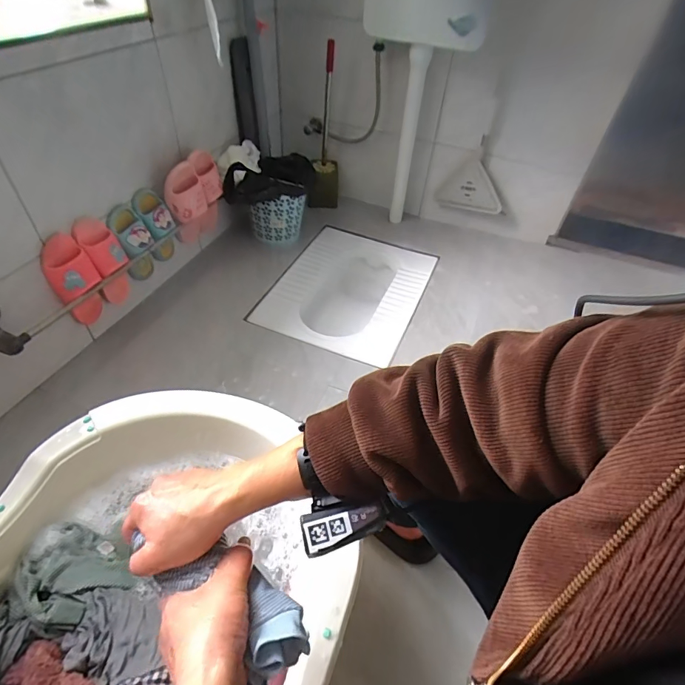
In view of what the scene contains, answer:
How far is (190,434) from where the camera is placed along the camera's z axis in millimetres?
723

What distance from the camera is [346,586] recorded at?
548mm

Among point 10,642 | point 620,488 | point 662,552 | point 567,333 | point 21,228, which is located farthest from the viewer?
point 21,228

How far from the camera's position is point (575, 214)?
5.214ft

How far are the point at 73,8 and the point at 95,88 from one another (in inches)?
8.13

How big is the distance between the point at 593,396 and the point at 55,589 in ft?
2.328

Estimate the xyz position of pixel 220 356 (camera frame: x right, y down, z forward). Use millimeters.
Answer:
(-320, 36, 1088)

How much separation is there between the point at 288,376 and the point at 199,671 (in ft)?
2.628

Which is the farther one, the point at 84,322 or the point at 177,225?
the point at 177,225

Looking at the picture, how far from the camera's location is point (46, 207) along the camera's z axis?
0.868 meters

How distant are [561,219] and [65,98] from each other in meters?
1.598

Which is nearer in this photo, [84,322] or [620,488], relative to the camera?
[620,488]

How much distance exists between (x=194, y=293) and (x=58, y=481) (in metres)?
0.642

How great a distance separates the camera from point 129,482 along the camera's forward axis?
695 mm

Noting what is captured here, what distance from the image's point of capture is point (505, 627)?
0.830ft

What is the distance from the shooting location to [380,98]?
142.0 cm

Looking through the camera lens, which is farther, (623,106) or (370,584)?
(623,106)

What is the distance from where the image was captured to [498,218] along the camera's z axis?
1481mm

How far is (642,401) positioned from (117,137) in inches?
44.53

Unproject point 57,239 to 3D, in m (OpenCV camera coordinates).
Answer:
(-0.616, -0.223, 0.898)

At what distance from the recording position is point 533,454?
0.854 feet

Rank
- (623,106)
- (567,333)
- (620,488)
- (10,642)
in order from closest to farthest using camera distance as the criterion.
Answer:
(620,488) < (567,333) < (10,642) < (623,106)

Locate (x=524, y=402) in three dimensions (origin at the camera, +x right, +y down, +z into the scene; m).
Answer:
(0.115, 0.038, 0.263)
